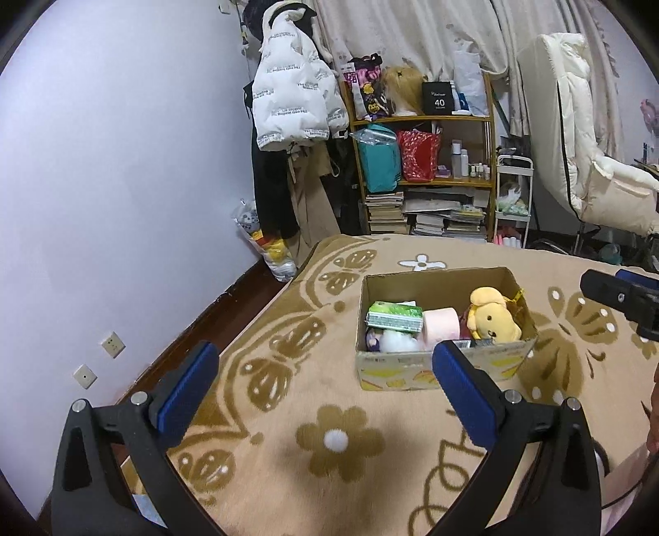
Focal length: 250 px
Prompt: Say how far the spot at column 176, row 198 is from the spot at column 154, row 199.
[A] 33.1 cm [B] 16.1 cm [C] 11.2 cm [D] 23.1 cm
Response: [C] 11.2 cm

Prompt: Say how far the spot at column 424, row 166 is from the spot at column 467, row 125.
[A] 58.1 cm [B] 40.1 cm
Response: [B] 40.1 cm

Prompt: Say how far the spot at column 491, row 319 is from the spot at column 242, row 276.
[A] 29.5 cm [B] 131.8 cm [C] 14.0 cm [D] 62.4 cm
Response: [B] 131.8 cm

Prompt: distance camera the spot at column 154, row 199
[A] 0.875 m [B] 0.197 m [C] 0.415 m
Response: [A] 0.875 m

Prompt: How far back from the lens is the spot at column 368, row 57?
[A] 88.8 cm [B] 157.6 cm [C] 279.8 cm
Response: [A] 88.8 cm

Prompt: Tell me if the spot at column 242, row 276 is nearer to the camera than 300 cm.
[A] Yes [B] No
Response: [A] Yes

